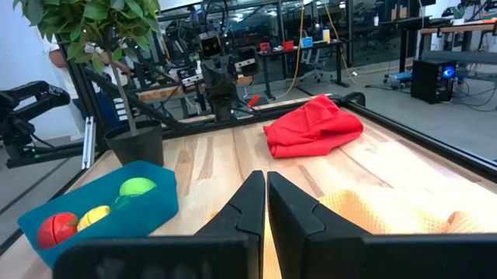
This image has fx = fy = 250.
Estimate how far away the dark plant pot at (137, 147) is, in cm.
49.0
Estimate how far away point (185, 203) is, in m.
0.427
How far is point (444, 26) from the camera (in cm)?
300.5
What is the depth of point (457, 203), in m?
0.330
